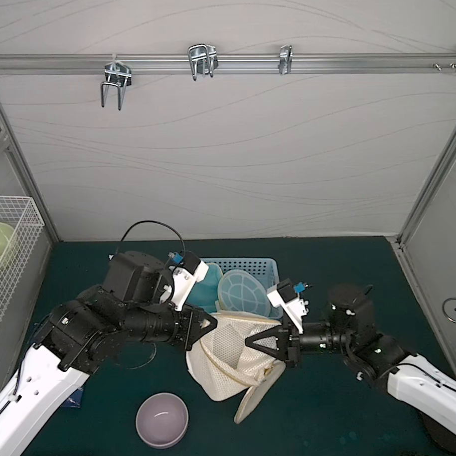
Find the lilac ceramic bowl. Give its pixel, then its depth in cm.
(161, 418), 84.8 cm
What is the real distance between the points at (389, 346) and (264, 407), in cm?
35.1
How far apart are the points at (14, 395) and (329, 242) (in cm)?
105.0
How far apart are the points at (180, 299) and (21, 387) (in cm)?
23.8
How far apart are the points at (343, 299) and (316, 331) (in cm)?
8.6
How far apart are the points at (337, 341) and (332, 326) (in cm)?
3.2
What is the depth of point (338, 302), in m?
0.594
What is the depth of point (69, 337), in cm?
42.6
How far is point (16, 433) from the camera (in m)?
0.393
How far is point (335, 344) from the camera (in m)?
0.634
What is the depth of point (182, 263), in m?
0.561
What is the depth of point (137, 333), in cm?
51.7
